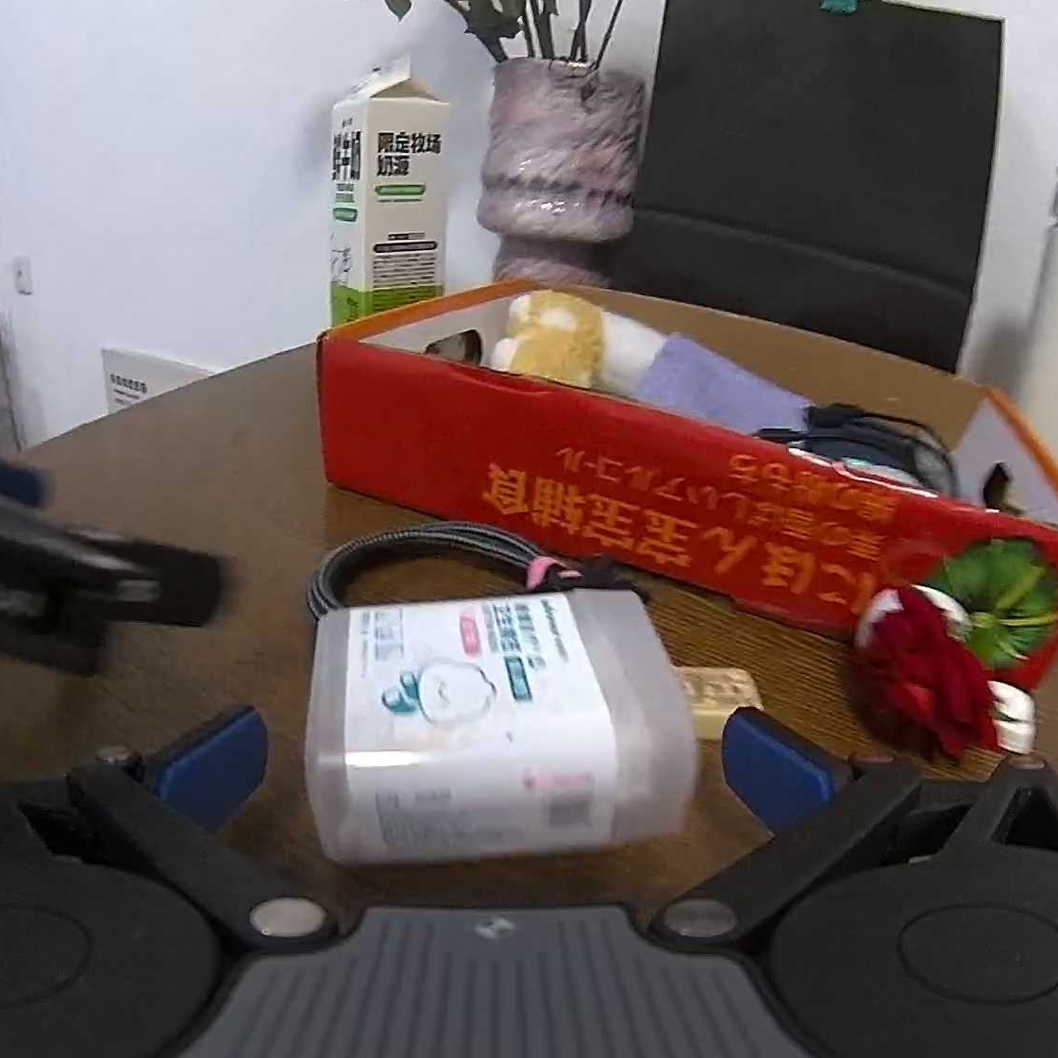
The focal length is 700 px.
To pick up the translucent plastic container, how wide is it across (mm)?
84

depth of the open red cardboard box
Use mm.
243

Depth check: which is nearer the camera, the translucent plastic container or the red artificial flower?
translucent plastic container

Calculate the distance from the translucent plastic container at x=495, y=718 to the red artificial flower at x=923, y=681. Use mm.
130

